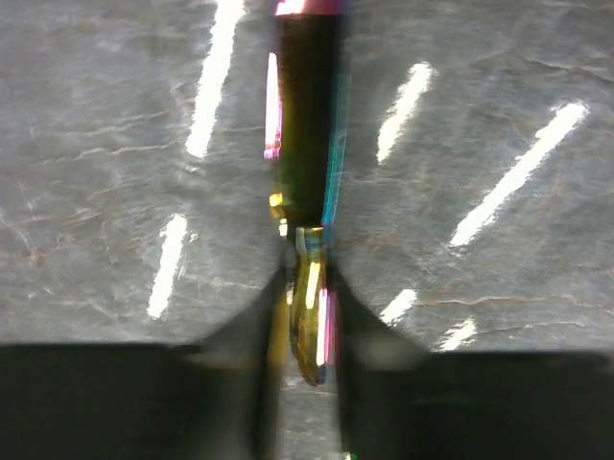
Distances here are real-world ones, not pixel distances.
distance from the point at (28, 285) to the point at (185, 285) is roughly 7 centimetres
Looking through the camera, the point at (354, 209) is about 13 centimetres away.
The point at (317, 172) is at a depth of 12 centimetres.
When the point at (549, 255) and the point at (544, 65) are compared by camera distance, the farther is the point at (549, 255).
The point at (220, 324) lies at roughly 17 centimetres from the camera.
As the crow flies, the point at (317, 172) to the point at (354, 209) is 2 centimetres.
The range from the camera to the point at (185, 285) is 16 centimetres.
The camera is separated from the point at (28, 285) by 16 centimetres.
